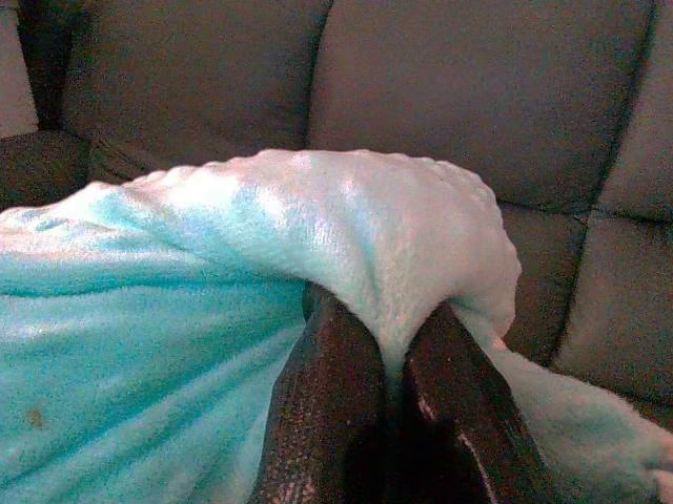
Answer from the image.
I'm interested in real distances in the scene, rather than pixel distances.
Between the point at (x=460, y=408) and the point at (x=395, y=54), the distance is 754mm.
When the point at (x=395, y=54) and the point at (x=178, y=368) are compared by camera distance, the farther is the point at (x=395, y=54).
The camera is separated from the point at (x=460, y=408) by 61mm.
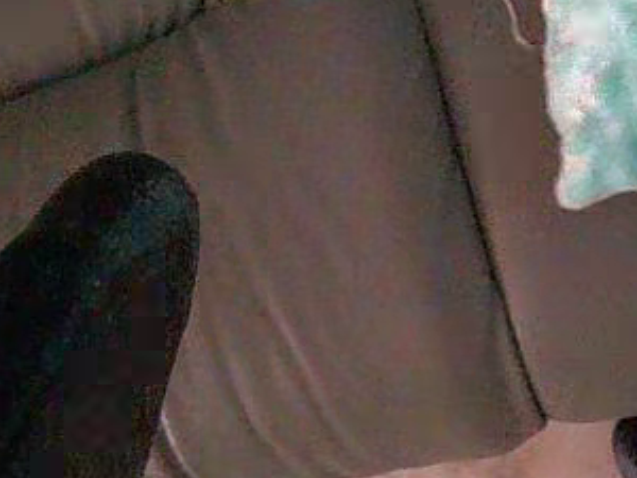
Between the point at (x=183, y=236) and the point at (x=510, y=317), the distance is 245mm.
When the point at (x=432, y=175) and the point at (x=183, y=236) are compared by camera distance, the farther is the point at (x=432, y=175).
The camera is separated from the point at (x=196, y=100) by 380mm.
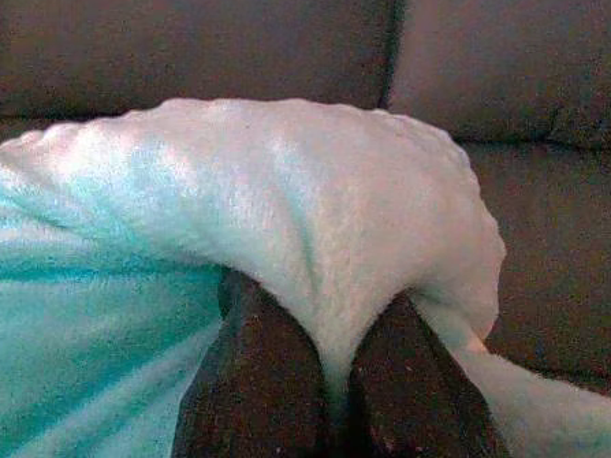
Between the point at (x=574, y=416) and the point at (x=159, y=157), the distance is 78mm.
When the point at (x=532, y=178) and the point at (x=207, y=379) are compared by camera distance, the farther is the point at (x=532, y=178).
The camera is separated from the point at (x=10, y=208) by 102mm.
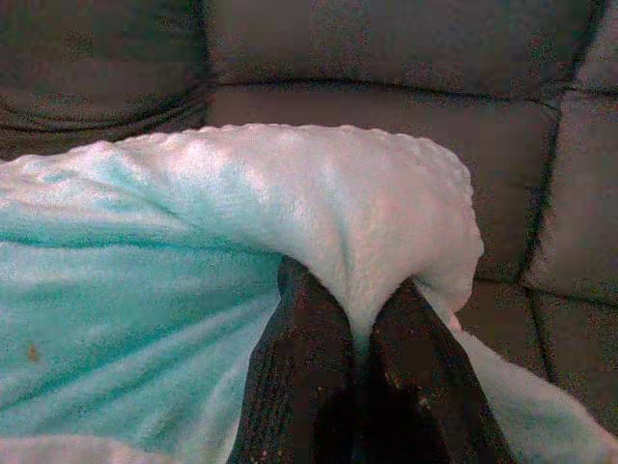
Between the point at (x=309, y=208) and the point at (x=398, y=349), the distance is 32mm.
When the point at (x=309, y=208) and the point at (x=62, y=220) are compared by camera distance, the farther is the point at (x=62, y=220).
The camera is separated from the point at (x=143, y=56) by 592mm.
